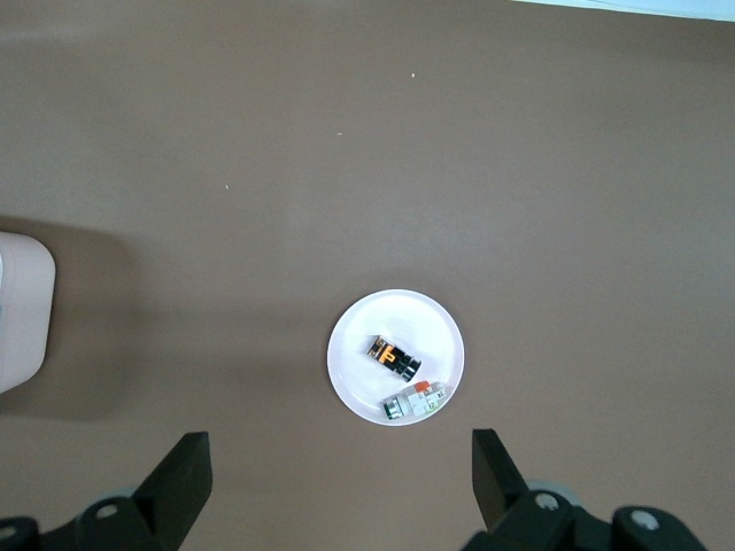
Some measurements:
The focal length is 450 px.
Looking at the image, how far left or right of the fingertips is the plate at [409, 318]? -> 6.8 cm to the right
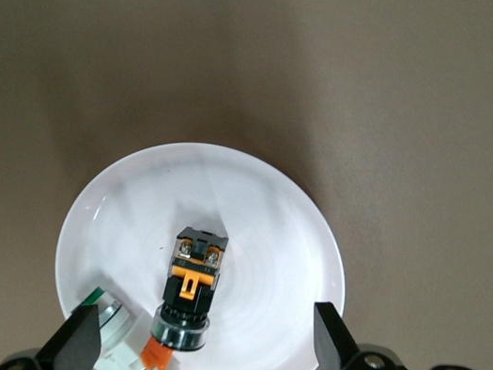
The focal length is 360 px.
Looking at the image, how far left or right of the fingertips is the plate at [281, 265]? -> 4.4 cm to the right
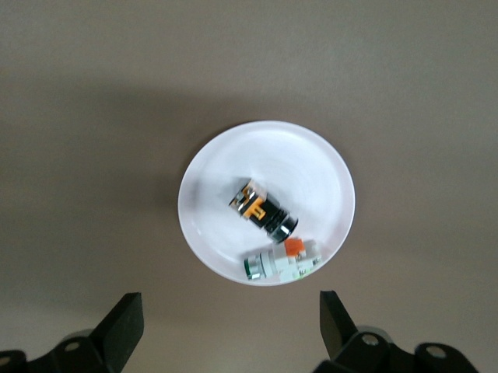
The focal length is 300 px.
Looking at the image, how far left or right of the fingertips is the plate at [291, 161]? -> 5.4 cm to the right
